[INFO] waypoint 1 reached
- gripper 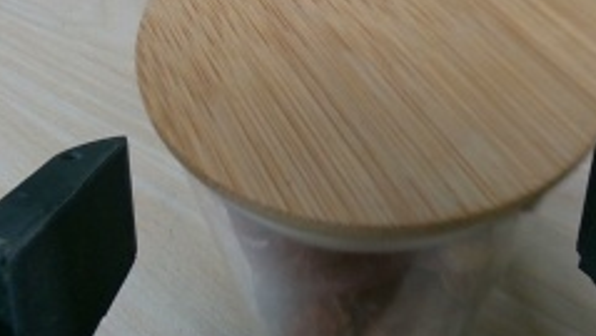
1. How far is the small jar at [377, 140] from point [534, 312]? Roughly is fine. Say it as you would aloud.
Ten centimetres
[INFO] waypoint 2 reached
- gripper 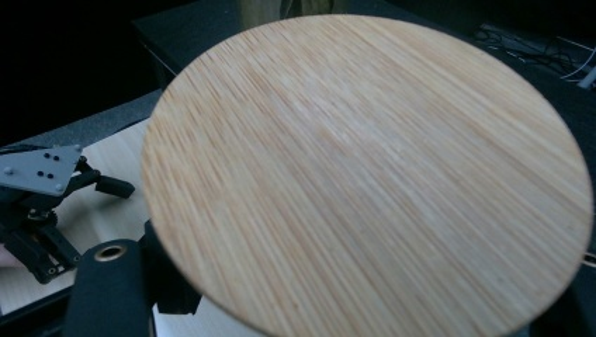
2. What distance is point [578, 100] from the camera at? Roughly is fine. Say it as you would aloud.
Twenty centimetres
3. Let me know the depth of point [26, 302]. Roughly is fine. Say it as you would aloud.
Thirty-one centimetres
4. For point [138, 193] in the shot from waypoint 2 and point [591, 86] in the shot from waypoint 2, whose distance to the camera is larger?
Point [591, 86] in the shot from waypoint 2
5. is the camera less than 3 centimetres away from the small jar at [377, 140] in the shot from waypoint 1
No
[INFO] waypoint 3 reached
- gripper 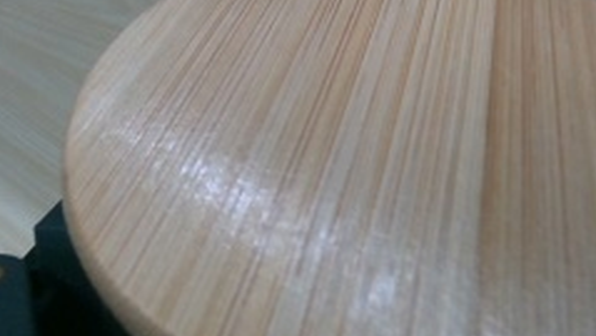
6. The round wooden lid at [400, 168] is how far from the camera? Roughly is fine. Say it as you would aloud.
Seven centimetres
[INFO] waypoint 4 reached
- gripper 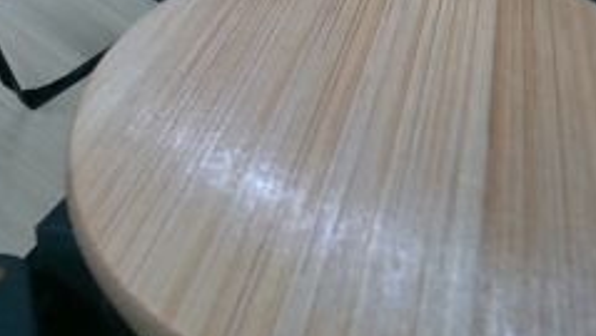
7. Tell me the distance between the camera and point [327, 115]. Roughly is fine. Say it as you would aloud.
Eight centimetres
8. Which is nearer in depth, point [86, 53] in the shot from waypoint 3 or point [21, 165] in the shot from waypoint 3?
Point [21, 165] in the shot from waypoint 3
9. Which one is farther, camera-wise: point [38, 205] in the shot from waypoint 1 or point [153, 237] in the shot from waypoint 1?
Point [153, 237] in the shot from waypoint 1
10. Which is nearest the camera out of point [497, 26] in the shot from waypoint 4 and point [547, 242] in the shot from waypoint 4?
Point [547, 242] in the shot from waypoint 4
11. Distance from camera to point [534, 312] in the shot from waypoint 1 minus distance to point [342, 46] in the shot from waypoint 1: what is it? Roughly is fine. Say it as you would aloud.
Seven centimetres
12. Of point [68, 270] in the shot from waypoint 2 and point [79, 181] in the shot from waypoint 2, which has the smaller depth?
Point [68, 270] in the shot from waypoint 2
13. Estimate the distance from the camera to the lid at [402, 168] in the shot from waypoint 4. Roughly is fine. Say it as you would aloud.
Seven centimetres
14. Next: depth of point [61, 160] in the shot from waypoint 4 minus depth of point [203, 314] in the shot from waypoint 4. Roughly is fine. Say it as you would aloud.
Thirty-six centimetres
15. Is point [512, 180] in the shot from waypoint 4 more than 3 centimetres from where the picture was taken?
Yes
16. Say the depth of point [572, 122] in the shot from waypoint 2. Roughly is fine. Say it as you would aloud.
Eighteen centimetres
